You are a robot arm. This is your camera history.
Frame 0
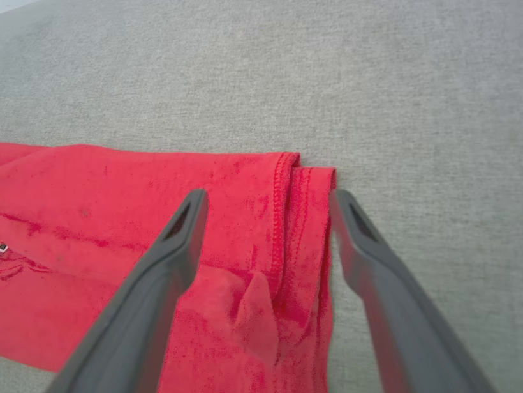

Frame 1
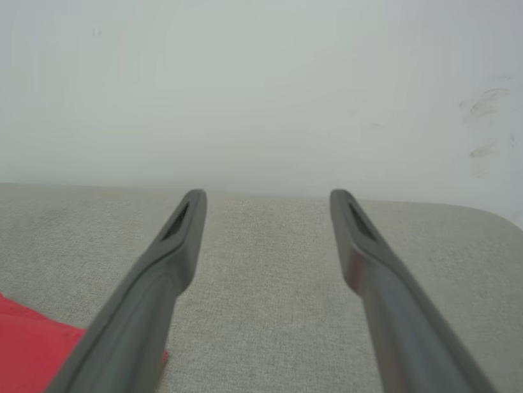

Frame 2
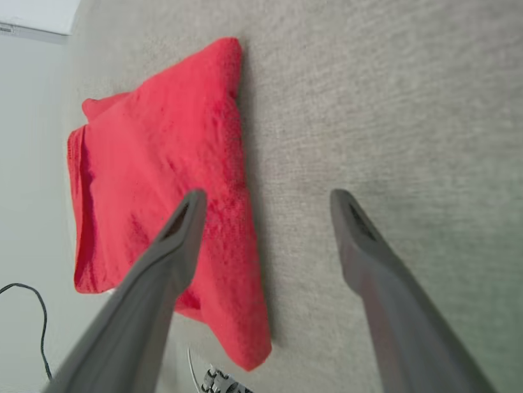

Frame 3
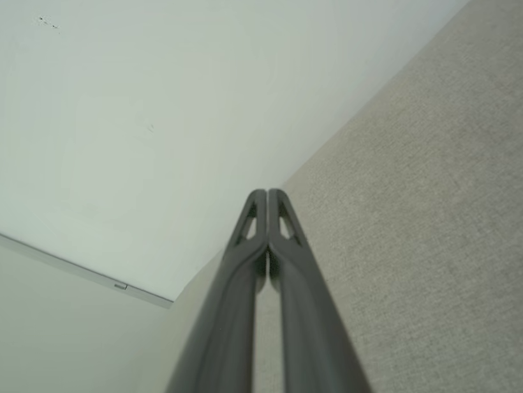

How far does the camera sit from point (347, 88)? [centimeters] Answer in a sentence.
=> The camera sees point (347, 88) at a depth of 59.5 cm.
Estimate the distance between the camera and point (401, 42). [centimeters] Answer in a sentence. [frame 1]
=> Point (401, 42) appears at a camera distance of 52.8 cm.
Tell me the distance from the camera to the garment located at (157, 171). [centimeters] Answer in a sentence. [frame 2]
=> The z-distance from the camera to the garment located at (157, 171) is 17.3 cm.
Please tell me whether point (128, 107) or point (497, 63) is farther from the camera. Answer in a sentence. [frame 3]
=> Between point (497, 63) and point (128, 107), the one that lies farther from the camera is point (128, 107).
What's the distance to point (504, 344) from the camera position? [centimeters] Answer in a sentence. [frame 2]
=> The camera is separated from point (504, 344) by 8.6 cm.
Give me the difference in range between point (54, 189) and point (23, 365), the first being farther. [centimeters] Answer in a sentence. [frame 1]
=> Seen from the camera, point (54, 189) lies further off than point (23, 365) by about 31.4 cm.
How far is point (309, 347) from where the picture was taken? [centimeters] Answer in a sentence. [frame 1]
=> Point (309, 347) sits 28.3 cm from the camera.
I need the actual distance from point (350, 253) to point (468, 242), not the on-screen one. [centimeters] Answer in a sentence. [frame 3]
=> The distance separating point (350, 253) and point (468, 242) is roughly 10.4 cm.
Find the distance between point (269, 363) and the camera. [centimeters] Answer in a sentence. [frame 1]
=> The estimated depth of point (269, 363) from the camera is 27.2 cm.
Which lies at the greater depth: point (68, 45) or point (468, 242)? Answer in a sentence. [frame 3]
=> In terms of distance to the camera, between point (68, 45) and point (468, 242) the larger belongs to point (68, 45).
